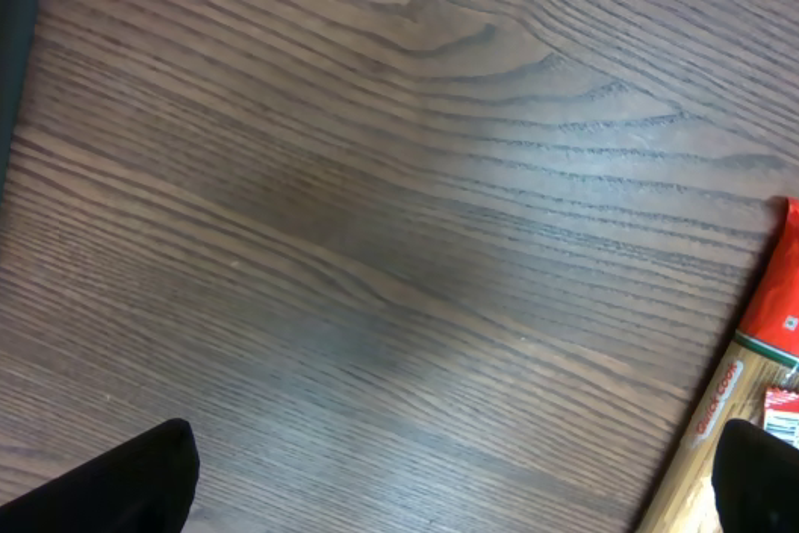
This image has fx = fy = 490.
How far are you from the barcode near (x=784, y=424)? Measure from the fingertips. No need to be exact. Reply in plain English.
The straight-line distance between the gripper tips and the barcode near (x=784, y=424) is 8 in.
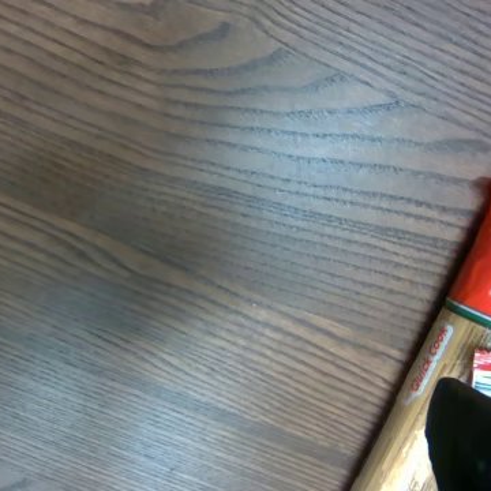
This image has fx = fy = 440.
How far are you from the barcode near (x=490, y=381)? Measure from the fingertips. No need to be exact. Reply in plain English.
The straight-line distance between the gripper tips and the barcode near (x=490, y=381) is 8 in.
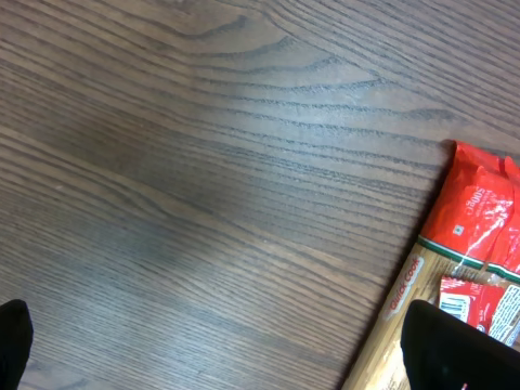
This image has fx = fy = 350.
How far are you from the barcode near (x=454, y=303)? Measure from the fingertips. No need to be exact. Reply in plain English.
The straight-line distance between the gripper tips and the barcode near (x=454, y=303) is 8 in.
